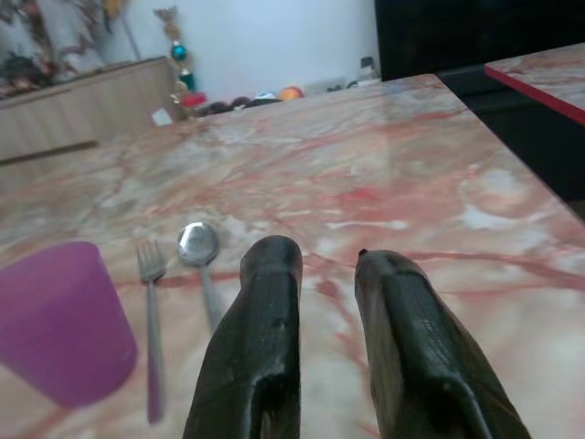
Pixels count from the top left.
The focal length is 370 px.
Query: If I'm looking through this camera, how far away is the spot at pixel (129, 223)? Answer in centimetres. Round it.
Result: Approx. 46 centimetres.
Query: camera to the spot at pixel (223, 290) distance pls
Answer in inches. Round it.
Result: Approx. 12 inches.
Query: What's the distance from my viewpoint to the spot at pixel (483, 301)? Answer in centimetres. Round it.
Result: Approx. 23 centimetres.
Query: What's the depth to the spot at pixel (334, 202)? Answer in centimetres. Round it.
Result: Approx. 39 centimetres.
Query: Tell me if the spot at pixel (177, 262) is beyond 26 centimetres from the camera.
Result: Yes.
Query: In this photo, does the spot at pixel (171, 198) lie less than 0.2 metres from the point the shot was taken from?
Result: No.
